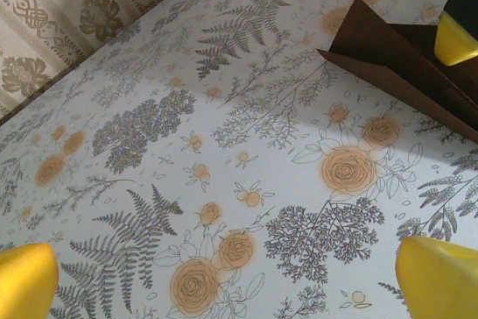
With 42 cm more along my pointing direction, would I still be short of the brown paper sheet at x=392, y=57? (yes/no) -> no
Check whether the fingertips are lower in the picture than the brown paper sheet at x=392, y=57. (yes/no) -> Yes.
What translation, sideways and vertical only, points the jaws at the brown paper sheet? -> 13.2 cm right and 1.0 cm up should do it.
